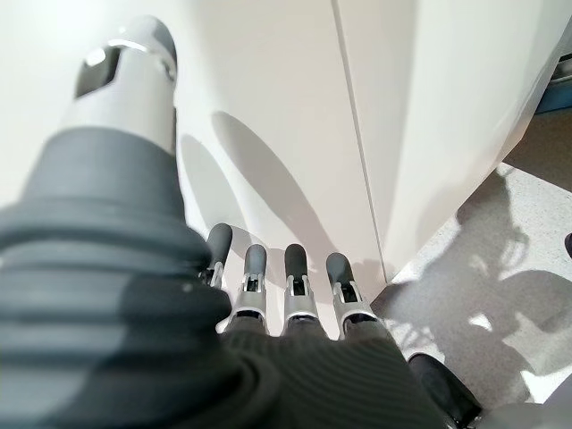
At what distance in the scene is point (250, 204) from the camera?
0.605ft

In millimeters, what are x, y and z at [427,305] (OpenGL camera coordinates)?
(302, -205, -530)

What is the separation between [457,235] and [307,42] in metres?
0.577

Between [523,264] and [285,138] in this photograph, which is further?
[523,264]

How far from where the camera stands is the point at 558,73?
0.453 metres

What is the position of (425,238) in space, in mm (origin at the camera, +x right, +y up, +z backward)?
(290, -76, -512)

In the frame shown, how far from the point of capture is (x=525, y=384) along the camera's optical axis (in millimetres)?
443

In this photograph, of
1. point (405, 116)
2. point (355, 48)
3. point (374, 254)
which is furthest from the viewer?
point (374, 254)

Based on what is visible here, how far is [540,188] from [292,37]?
673 mm

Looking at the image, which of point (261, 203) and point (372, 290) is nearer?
point (261, 203)

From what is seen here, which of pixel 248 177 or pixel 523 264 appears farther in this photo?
pixel 523 264

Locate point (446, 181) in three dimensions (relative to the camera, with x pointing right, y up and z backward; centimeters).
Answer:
(25.9, 2.1, -40.7)

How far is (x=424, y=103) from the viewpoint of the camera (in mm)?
250

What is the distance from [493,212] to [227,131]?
2.084 ft

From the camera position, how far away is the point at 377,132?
231 millimetres

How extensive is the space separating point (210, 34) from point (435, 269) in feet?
1.966

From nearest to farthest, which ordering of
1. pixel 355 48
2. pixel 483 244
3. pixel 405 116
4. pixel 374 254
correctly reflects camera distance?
pixel 355 48
pixel 405 116
pixel 374 254
pixel 483 244

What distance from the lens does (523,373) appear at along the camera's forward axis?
1.477 feet

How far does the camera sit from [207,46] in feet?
0.385

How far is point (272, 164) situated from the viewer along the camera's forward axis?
177mm

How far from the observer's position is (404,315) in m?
0.533

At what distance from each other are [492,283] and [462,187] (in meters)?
0.200

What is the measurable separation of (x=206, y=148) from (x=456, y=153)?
0.354 metres
